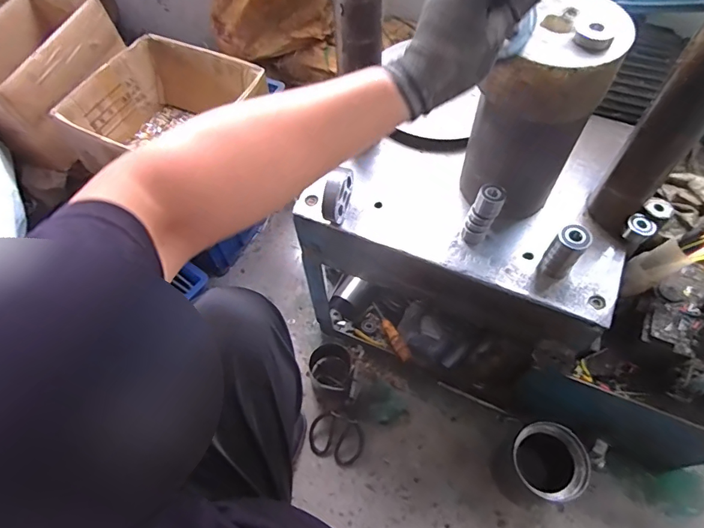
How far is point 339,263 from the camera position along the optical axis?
0.75 m

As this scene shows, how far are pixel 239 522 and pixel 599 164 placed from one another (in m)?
0.69

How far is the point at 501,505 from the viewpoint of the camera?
34.07 inches

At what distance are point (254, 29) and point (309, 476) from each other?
42.28 inches

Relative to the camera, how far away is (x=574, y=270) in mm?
621

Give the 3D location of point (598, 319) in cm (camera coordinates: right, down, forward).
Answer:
(31.4, 7.1, 57.6)

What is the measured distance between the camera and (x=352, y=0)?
21.55 inches

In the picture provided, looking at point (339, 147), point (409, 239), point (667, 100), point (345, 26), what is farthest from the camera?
point (409, 239)

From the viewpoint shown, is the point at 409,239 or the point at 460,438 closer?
the point at 409,239

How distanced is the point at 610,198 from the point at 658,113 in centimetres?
14.1

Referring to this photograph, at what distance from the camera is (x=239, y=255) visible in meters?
1.19

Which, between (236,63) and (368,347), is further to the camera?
(368,347)

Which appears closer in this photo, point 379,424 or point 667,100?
point 667,100

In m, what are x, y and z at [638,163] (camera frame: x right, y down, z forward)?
(0.352, -0.123, 0.556)

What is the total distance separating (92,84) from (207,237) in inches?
28.60

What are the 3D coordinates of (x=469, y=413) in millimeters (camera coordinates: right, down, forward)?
(248, 316, 954)

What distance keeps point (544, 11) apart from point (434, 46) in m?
0.20

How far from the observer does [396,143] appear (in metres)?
0.74

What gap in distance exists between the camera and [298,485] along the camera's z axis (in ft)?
2.98

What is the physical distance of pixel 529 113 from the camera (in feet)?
1.60

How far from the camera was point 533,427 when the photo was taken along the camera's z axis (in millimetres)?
780

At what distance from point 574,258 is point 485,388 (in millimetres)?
459

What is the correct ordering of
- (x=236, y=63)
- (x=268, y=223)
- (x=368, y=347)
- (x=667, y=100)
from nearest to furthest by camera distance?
(x=667, y=100), (x=236, y=63), (x=368, y=347), (x=268, y=223)
